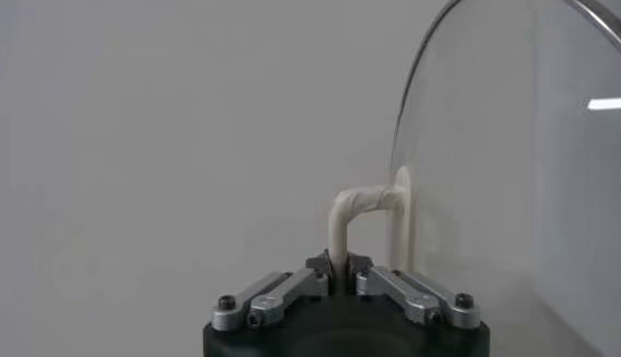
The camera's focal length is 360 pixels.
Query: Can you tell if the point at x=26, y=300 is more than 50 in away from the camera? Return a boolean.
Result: False
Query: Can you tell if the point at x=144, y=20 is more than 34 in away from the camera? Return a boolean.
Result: False
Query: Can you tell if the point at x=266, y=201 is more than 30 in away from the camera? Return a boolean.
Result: False
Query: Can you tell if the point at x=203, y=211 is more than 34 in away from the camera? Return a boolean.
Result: False
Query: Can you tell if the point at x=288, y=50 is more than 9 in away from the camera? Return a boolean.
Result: True
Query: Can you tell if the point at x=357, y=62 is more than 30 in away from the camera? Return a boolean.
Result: False
